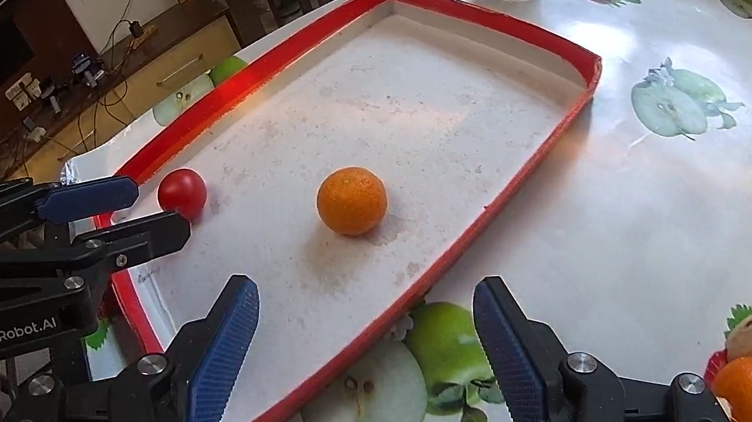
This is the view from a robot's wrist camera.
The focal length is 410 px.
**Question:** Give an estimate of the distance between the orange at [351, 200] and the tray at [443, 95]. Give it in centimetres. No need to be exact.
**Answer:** 11 centimetres

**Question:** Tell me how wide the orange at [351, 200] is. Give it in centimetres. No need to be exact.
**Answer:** 3 centimetres

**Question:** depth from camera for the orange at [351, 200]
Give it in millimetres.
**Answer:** 196 millimetres

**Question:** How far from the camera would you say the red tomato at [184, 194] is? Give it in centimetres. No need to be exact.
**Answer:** 23 centimetres

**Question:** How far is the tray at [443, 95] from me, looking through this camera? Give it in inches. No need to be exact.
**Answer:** 10 inches

